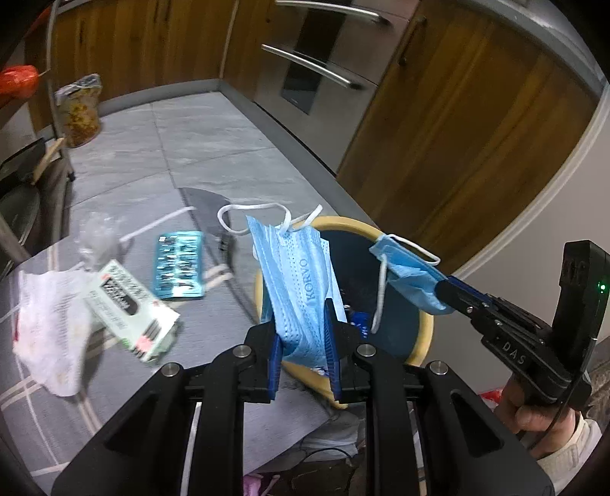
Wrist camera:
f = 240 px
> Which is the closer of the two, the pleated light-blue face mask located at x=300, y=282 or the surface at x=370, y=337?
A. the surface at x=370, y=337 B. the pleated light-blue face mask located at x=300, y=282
B. the pleated light-blue face mask located at x=300, y=282
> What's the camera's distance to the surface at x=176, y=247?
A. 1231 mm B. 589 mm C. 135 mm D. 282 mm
D. 282 mm
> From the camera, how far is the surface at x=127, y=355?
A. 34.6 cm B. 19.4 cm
B. 19.4 cm
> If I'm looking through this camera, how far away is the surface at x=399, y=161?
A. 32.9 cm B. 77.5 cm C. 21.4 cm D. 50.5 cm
D. 50.5 cm
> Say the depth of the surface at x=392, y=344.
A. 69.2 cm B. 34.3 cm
B. 34.3 cm
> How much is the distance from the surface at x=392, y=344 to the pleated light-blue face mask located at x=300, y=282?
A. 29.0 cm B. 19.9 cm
A. 29.0 cm
